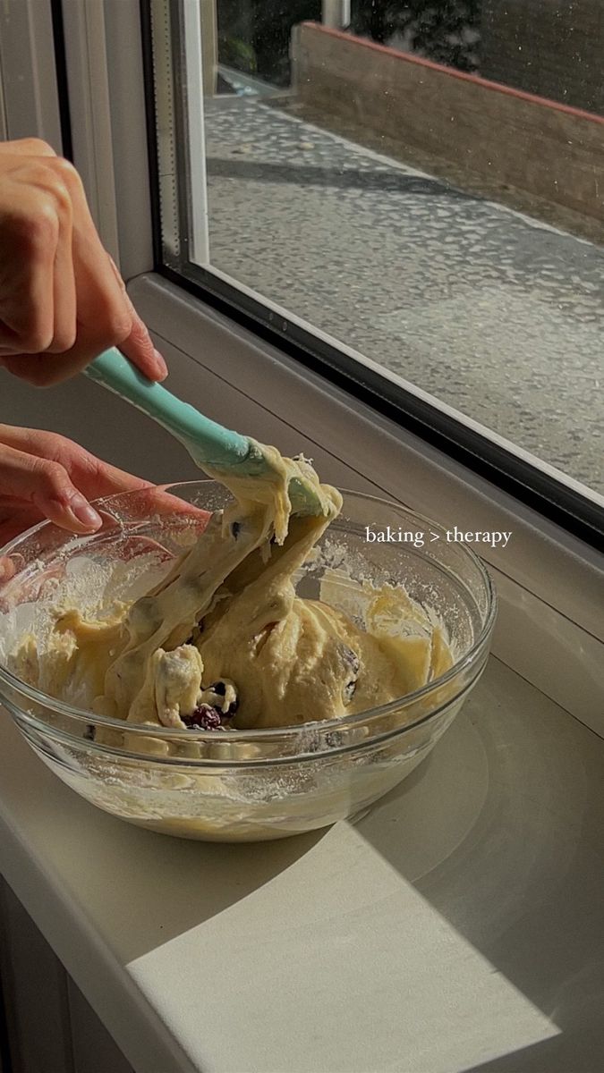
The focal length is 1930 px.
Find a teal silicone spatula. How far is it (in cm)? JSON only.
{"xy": [193, 428], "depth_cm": 87.4}
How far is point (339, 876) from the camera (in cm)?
88.2
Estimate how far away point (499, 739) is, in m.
0.976
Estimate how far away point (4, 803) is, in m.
0.927
